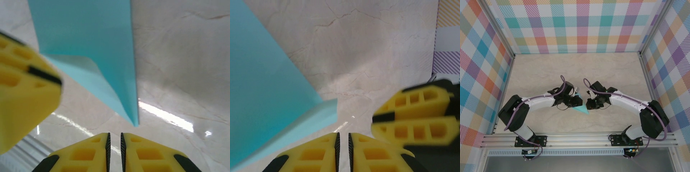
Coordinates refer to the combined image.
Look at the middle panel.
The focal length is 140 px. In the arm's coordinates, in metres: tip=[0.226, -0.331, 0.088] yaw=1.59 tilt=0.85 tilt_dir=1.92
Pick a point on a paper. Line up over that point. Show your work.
Paper: pixel (262, 93)
Spot straight below the gripper: (291, 112)
Error right in the image ≈ -0.024 m
Error up in the image ≈ 0.024 m
Image right, in the arm's axes = (cos(yaw), sin(yaw)) = (cos(1.59), sin(1.59)) = (-0.019, 1.000)
Image up, in the arm's axes = (-sin(yaw), cos(yaw)) = (-1.000, -0.019)
Move = error right × image right + error up × image up = -0.024 × (-0.019, 1.000) + 0.024 × (-1.000, -0.019) = (-0.024, -0.024) m
Goal = tip + move = (0.226, -0.331) + (-0.024, -0.024) = (0.202, -0.355) m
Length of the move = √((-0.024)² + (-0.024)²) = 0.034 m
Lined up before the move (within 0.02 m)? 0.034 ≥ 0.02, so no
